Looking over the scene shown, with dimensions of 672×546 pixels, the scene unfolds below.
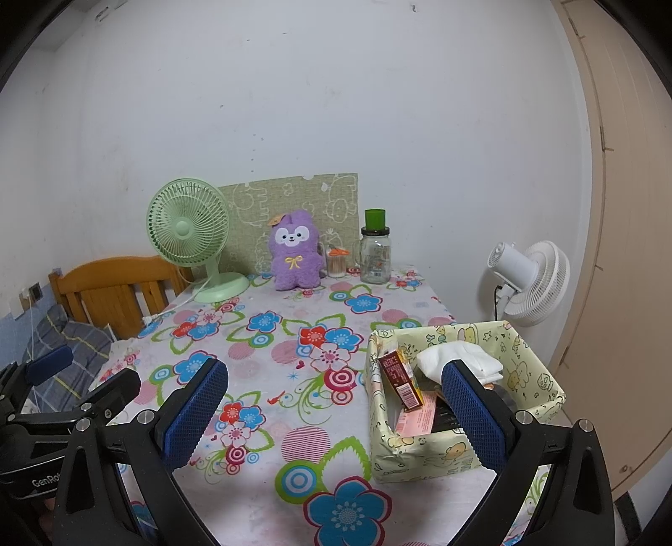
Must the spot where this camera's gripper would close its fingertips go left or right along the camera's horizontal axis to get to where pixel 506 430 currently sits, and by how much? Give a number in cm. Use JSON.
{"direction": "right", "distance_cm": 5.2}

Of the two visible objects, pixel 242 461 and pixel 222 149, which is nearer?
pixel 242 461

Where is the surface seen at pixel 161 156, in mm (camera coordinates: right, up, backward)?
(-557, 424, -617)

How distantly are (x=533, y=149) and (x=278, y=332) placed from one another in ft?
3.377

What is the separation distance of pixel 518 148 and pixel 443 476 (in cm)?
97.1

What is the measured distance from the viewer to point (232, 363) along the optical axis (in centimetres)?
40.7

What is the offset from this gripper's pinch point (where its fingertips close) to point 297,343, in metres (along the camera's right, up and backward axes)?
(-0.067, -0.063, -0.326)

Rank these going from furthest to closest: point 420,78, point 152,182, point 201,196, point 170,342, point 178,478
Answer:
point 152,182 > point 420,78 > point 201,196 > point 170,342 > point 178,478

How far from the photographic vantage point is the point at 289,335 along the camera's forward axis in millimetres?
480

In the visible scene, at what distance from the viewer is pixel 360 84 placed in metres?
0.573

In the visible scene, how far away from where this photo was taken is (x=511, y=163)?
658 mm

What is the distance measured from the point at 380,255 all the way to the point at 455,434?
513 millimetres

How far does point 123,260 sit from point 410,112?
42.42 inches

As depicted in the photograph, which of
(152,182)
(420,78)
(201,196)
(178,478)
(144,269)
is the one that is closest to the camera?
(178,478)

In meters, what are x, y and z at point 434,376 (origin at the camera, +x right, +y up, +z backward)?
(0.106, -0.093, -0.247)

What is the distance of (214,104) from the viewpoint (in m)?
0.570

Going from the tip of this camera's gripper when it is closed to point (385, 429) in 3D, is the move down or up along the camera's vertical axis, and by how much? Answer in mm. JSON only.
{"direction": "down", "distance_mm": 75}

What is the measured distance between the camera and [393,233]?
0.761 meters

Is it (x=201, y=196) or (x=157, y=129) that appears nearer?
(x=201, y=196)

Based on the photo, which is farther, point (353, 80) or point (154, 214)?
point (353, 80)

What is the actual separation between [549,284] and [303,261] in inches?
26.97

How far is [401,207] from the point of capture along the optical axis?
72.9 centimetres

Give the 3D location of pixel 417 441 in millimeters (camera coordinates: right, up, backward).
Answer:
(63, -116, -163)

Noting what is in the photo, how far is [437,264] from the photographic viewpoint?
0.803 m

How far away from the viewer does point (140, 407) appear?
0.964 ft

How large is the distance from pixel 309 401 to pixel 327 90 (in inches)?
29.95

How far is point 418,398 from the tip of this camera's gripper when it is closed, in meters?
0.170
